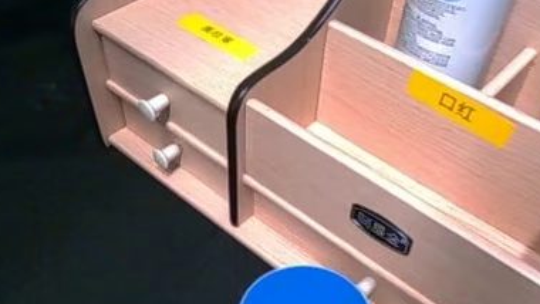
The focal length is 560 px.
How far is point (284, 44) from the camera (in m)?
0.288
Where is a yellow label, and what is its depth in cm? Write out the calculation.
Position in the image: (459, 108)
Edge pixels: (408, 79), (509, 137)
Size in pixels = √((509 - 408)² + (137 - 79)²) = 116 px
Actual size ≈ 5.0 cm
Distance = focal length · actual size / size in pixels = 560 · 5.0 / 116 = 24.1 cm
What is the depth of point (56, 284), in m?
0.284
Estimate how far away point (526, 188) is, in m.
0.239
